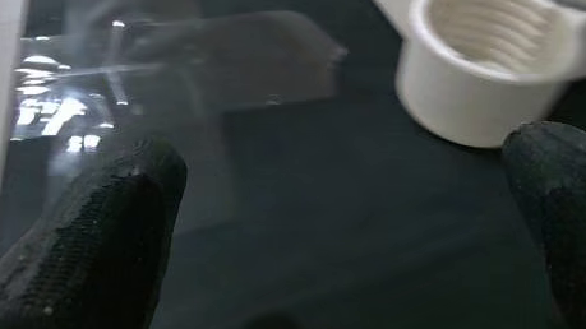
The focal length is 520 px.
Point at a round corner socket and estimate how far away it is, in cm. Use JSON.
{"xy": [492, 50], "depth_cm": 17.8}
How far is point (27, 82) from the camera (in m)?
0.181
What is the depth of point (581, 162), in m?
0.077
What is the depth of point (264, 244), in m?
0.142
